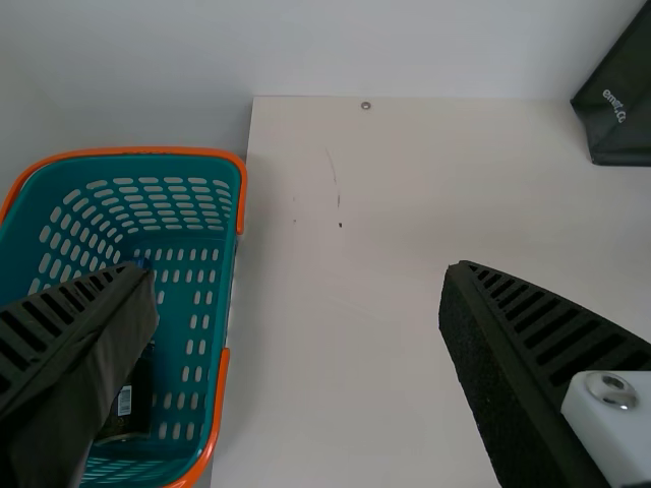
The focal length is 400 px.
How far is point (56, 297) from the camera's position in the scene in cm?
9.2

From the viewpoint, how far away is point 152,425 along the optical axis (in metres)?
0.519

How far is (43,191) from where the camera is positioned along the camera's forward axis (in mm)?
475

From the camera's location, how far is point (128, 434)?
0.464m

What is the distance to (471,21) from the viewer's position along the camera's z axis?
19.65 inches

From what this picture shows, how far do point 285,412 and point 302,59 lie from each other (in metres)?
0.449

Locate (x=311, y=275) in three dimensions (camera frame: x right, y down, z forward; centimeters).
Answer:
(-1.6, 4.4, 47.3)

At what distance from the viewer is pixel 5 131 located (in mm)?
534

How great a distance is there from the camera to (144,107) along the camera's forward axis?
2.025 ft

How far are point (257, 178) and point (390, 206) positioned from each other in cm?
18.1

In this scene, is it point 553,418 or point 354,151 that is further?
point 354,151

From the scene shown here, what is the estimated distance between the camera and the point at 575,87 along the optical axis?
0.584m

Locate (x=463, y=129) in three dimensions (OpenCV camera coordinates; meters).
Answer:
(0.201, -0.158, 0.576)

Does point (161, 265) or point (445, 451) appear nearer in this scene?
point (445, 451)

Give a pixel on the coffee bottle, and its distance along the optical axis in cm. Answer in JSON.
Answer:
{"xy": [130, 408], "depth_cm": 47.3}

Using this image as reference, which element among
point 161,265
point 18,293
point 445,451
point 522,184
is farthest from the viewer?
point 161,265

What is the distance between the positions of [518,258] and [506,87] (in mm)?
272

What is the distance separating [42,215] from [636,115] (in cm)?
74.5
